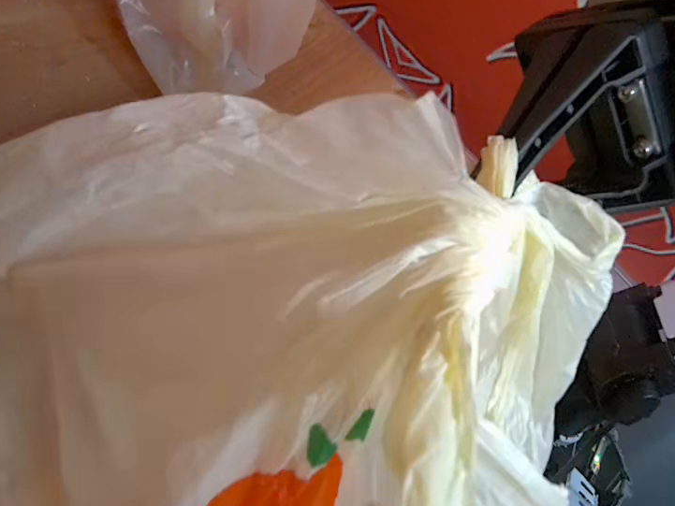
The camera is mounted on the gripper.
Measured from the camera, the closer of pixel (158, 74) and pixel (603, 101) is pixel (603, 101).
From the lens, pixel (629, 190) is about 22.1 centimeters away.
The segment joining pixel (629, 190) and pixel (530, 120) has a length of 4.7 centimeters.
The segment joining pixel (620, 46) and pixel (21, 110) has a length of 39.7 centimeters.
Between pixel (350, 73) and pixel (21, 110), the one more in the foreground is pixel (21, 110).
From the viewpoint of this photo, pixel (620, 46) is 20.4 centimeters away.
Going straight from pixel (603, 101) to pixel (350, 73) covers 49.7 centimeters.
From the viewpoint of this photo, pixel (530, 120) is 21.4 centimeters away.
